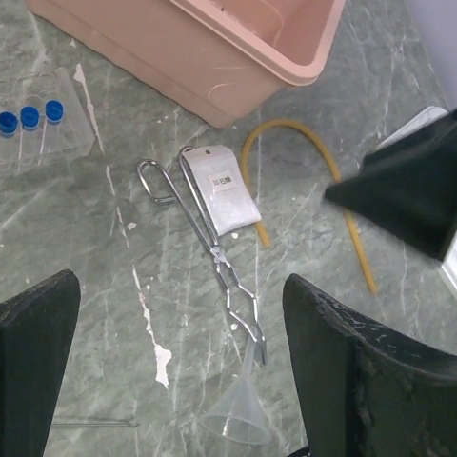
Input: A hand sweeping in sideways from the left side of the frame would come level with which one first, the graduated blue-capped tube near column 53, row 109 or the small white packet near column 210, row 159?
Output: the graduated blue-capped tube
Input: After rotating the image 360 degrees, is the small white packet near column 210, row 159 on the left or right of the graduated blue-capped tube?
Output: right
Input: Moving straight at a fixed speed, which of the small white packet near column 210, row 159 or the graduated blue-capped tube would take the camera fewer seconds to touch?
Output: the graduated blue-capped tube
